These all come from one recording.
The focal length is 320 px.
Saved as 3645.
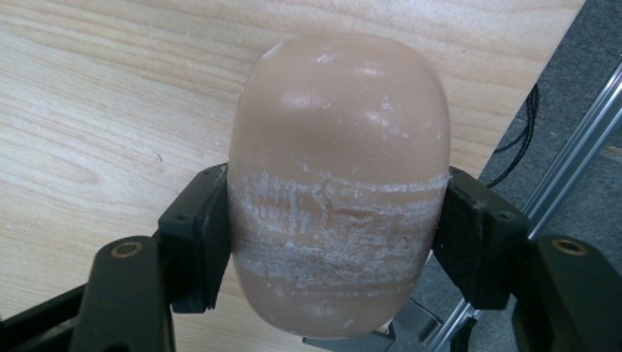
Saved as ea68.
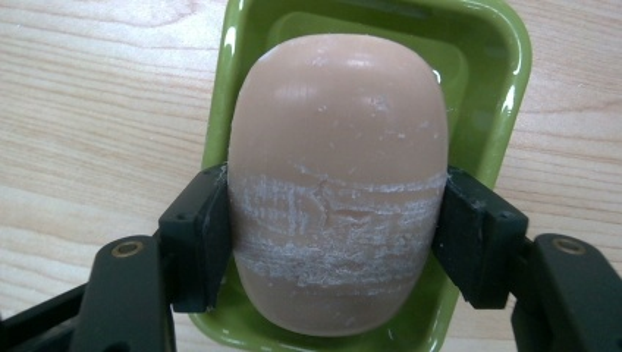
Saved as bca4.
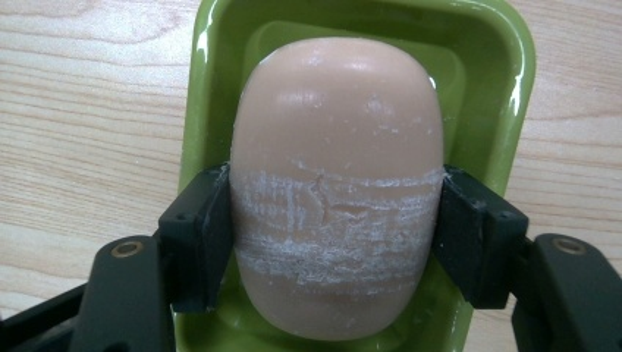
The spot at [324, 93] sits 69 millimeters from the camera.
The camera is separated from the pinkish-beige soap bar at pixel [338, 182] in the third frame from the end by 71 millimeters.
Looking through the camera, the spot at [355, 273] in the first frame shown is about 78 millimeters away.
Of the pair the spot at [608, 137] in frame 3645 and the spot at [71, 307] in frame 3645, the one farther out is the spot at [608, 137] in frame 3645.
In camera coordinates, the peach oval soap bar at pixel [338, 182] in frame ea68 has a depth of 71 millimeters.
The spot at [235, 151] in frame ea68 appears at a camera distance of 75 millimeters.
